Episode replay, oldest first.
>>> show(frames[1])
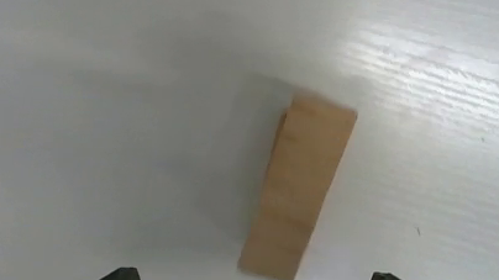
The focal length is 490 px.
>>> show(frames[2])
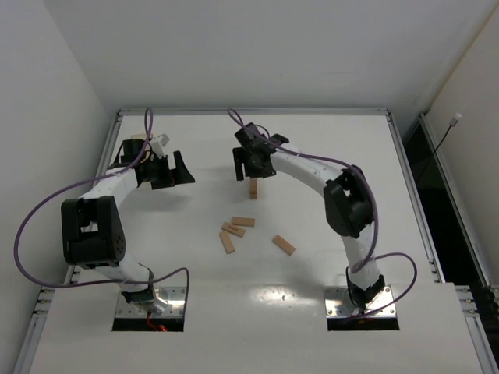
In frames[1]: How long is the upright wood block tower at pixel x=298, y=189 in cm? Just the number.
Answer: 8
